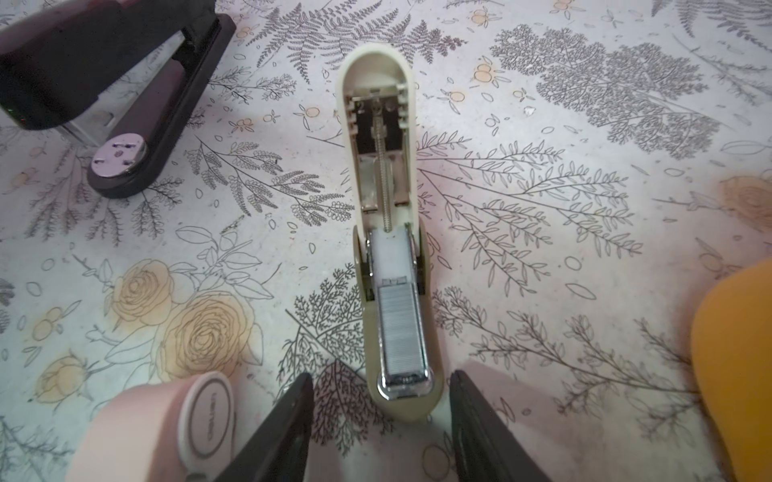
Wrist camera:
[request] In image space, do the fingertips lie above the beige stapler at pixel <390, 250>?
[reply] No.
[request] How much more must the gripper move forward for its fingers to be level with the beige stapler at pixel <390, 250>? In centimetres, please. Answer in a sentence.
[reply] In the pointing direction, the distance still to close between the jaws and the beige stapler at pixel <390, 250> is 2.5 centimetres.
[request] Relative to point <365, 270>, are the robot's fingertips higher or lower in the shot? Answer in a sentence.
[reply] In the shot, the robot's fingertips appear lower than point <365, 270>.
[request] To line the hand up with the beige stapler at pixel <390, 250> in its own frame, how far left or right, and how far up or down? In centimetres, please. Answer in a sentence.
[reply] To line the gripper up with the beige stapler at pixel <390, 250> in its own frame, it should move 0.5 centimetres to the right and 3.7 centimetres up.
